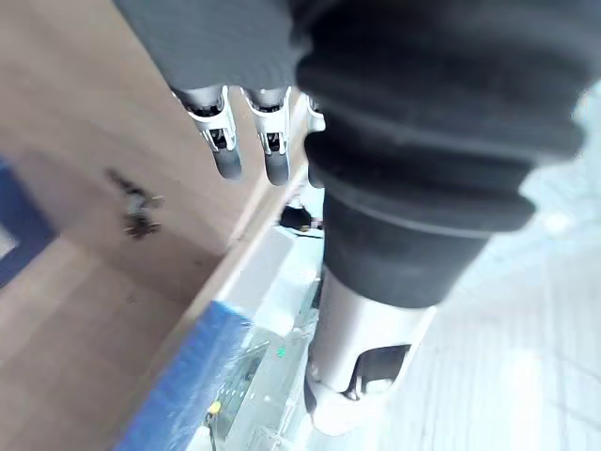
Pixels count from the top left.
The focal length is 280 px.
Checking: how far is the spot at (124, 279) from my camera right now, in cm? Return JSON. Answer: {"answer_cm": 48.6}
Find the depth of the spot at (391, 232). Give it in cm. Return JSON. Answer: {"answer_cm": 6.6}
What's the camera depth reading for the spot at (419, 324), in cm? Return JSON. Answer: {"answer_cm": 10.7}
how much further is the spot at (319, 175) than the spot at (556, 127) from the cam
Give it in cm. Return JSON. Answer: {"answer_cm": 2.0}
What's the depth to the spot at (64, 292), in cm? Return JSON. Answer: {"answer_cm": 47.1}
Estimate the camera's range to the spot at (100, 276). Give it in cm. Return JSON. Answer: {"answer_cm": 48.8}
